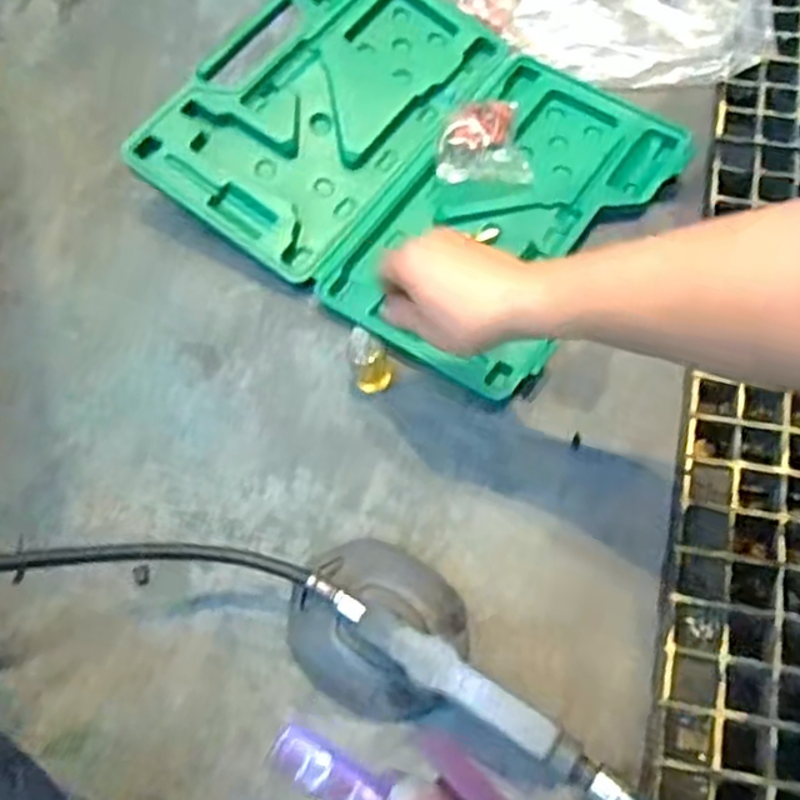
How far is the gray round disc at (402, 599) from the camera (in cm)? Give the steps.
Edge pixels: (312, 557), (464, 655)
Real span: about 12.7 cm
Span in the image = sqrt((464 - 312)^2 + (655 - 557)^2) = 181 px
Focal length: about 830 px
Depth = focal length * real span / span in the image = 830 * 12.7 / 181 = 58.2 cm
